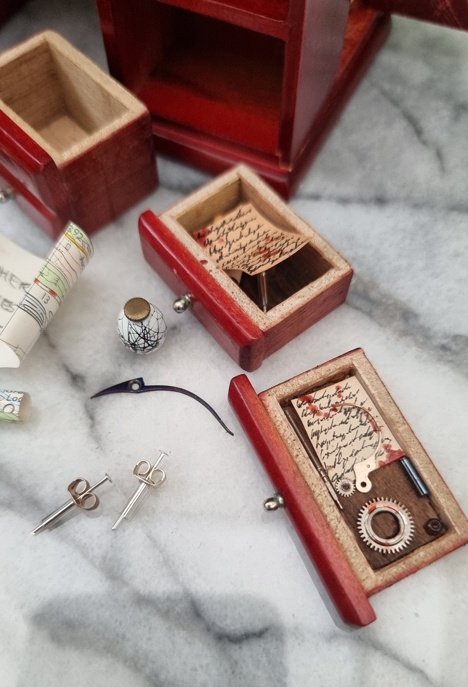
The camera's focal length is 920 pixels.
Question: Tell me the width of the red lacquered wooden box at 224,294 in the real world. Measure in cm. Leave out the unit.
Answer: 2.8

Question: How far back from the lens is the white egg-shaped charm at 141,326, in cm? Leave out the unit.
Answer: 12.3

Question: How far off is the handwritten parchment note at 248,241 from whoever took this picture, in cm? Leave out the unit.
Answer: 13.1

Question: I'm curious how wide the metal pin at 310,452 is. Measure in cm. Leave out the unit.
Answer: 0.1

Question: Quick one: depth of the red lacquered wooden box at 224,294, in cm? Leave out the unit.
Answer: 12.3

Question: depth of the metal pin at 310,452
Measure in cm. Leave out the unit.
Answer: 12.0

